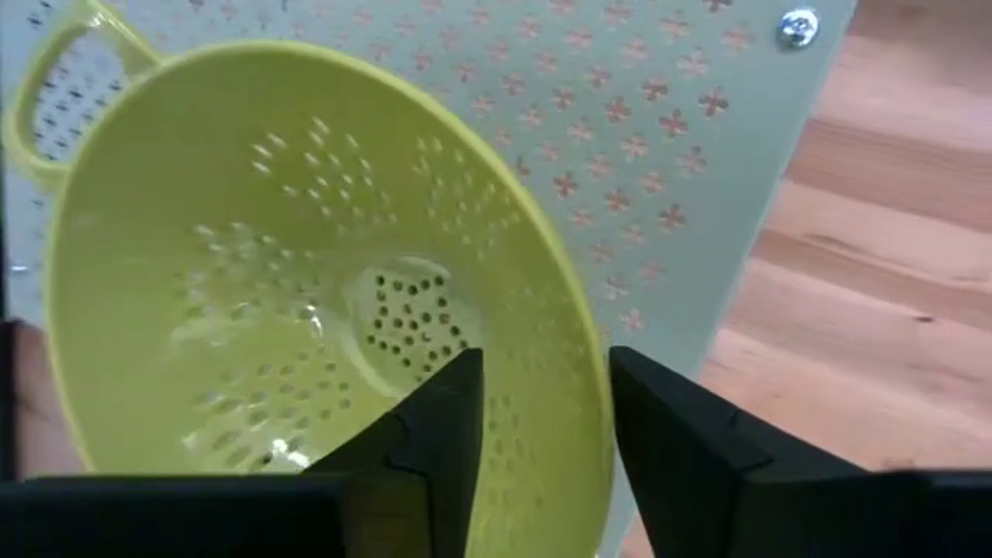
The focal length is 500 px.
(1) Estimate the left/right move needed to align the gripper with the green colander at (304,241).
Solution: 74 mm to the left to line up with the green colander at (304,241).
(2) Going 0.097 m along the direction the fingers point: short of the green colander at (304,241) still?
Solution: No.
